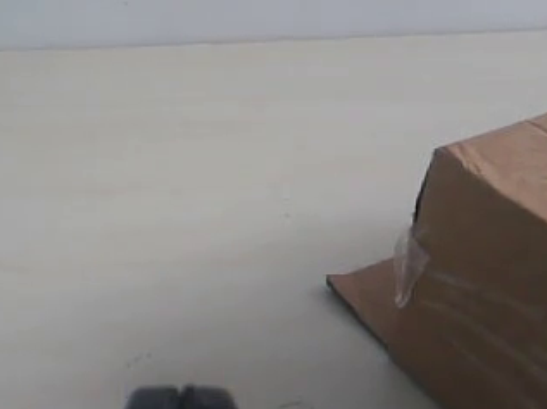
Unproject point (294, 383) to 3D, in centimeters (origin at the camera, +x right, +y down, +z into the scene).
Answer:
(0.8, 7.4, 35.1)

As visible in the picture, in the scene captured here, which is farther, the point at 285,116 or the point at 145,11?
the point at 145,11

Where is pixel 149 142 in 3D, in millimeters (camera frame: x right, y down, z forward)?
(-75, -38, 511)

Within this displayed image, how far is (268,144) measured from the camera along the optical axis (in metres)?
0.52

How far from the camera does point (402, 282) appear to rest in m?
0.34

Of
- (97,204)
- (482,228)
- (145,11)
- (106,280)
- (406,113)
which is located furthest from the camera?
(145,11)

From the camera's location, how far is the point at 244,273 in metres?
0.41

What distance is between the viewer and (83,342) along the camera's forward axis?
0.36m

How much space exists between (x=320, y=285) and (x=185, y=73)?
9.56 inches

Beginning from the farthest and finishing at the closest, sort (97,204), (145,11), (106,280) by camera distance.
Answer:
(145,11)
(97,204)
(106,280)

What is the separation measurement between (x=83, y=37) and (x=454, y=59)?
27.0 cm

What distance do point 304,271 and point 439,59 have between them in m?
0.28

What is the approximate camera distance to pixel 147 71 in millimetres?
593

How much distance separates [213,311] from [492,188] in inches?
5.77

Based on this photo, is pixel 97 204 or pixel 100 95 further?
pixel 100 95

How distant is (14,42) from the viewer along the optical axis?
614 millimetres

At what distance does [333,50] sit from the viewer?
0.64m

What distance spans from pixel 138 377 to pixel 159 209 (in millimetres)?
125

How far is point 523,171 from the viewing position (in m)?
0.30

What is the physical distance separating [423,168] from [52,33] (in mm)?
291

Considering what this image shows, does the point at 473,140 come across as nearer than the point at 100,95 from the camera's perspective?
Yes

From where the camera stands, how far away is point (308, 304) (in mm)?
393

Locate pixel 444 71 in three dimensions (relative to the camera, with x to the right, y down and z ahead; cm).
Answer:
(11.8, -9.3, 61.5)
